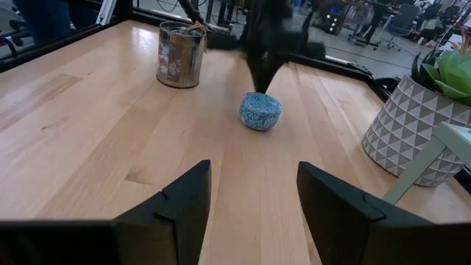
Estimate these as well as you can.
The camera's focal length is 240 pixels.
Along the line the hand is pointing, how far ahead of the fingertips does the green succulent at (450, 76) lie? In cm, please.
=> Estimated 19.1 cm.
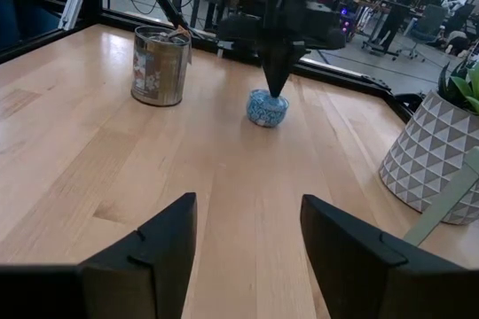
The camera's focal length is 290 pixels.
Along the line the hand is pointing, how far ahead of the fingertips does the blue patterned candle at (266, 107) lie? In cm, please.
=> Estimated 33.0 cm.
